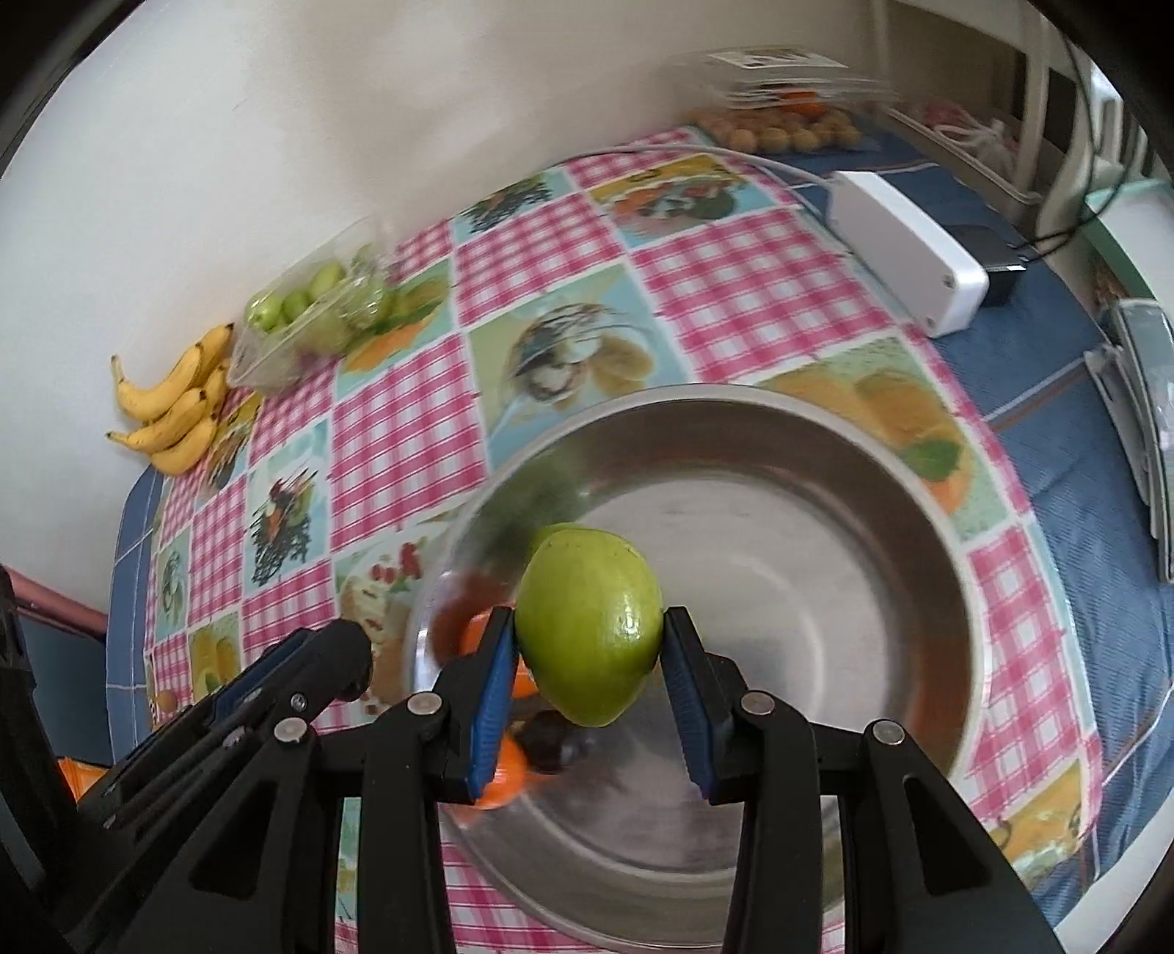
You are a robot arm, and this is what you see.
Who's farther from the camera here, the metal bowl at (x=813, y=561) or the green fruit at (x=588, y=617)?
the metal bowl
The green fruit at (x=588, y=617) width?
3.8 cm
